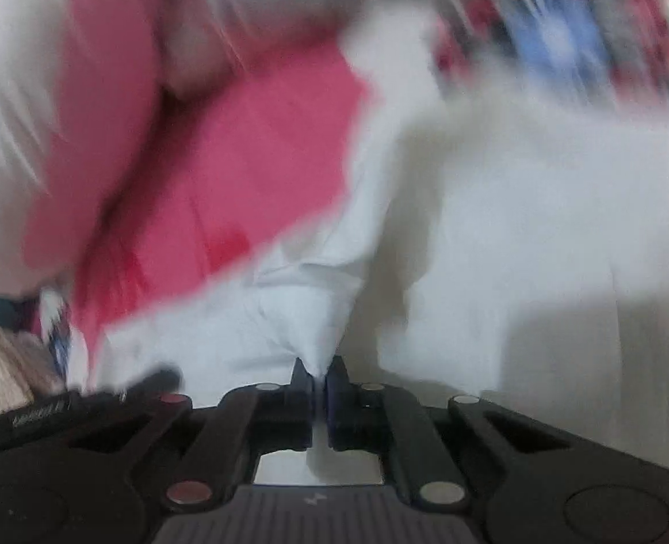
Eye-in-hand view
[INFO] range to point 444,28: 19.7 centimetres
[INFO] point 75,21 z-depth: 21.1 centimetres
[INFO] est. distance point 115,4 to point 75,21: 3.0 centimetres
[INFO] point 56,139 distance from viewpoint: 26.3 centimetres
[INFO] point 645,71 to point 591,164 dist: 5.1 centimetres
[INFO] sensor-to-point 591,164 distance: 14.7 centimetres
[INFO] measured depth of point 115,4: 22.2 centimetres
